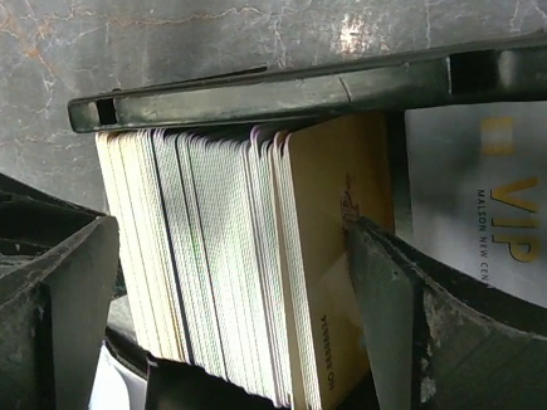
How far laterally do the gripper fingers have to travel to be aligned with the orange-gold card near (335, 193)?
Right 3.1 cm
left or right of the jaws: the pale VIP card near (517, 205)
Right
